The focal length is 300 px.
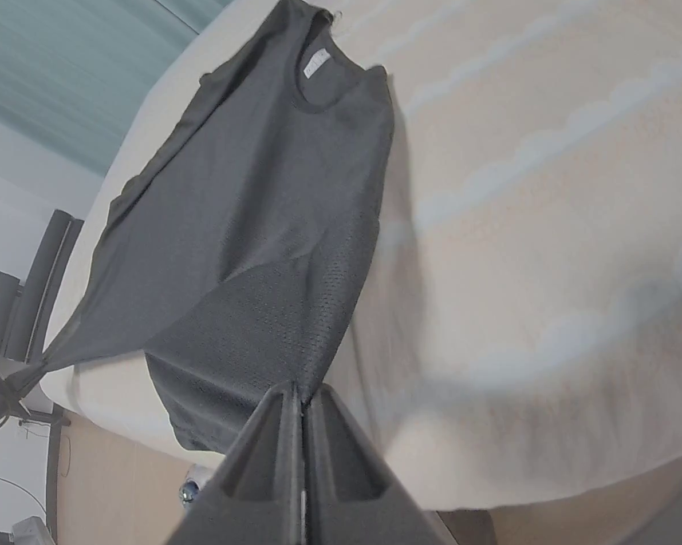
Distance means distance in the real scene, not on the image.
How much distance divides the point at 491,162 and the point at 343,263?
0.282ft

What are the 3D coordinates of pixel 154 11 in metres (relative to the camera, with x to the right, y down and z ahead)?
(-0.936, -1.357, 0.985)

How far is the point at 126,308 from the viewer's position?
0.29 m

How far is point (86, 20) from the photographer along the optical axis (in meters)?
0.89

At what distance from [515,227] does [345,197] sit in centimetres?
8.3

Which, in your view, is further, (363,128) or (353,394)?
(363,128)

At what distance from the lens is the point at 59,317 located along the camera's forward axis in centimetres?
57.4

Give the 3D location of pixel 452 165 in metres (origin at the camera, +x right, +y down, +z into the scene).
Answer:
(0.057, -0.052, 0.141)

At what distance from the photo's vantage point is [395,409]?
0.391ft

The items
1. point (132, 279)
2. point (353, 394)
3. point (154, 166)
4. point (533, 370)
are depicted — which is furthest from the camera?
point (154, 166)

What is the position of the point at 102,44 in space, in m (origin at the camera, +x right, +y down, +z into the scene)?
(-1.350, -1.300, 1.048)

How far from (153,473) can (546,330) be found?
127.9 centimetres

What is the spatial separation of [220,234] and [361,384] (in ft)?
0.48

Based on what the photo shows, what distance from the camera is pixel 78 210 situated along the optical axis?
1816 mm

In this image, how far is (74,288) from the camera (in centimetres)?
55.5

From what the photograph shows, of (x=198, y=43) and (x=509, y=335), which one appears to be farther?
(x=198, y=43)

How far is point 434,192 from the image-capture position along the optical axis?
0.470ft

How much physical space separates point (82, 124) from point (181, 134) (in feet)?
7.13

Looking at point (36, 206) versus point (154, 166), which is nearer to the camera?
point (154, 166)

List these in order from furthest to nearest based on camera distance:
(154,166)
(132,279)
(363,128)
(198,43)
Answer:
(198,43), (154,166), (132,279), (363,128)

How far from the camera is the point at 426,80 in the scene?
166mm

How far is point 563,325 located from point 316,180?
0.478 ft

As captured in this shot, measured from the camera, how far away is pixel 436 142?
151 millimetres
